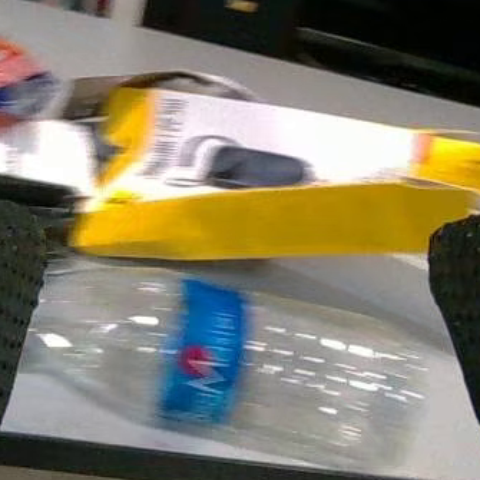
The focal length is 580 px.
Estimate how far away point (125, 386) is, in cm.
20.4
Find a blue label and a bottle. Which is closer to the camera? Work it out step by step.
Blue label: pixel (205, 366), depth ≈ 18.4 cm
Bottle: pixel (297, 380), depth ≈ 21.6 cm
Comparison: 18.4 < 21.6
Answer: blue label
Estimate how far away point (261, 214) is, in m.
0.241
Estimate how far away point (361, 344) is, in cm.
21.7
